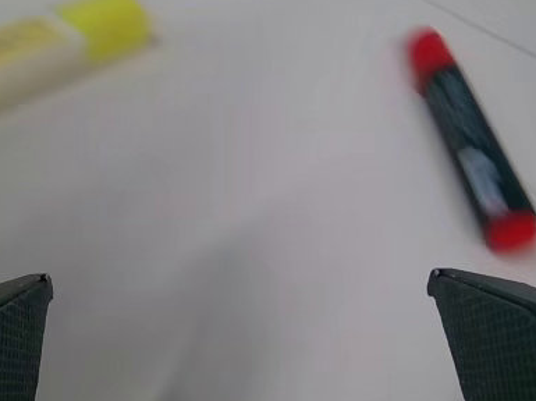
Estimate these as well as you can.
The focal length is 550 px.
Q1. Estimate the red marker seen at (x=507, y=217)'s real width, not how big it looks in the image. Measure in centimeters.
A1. Maybe 2.0 cm.

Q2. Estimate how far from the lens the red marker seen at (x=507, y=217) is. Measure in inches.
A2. Looks like 7.5 in.

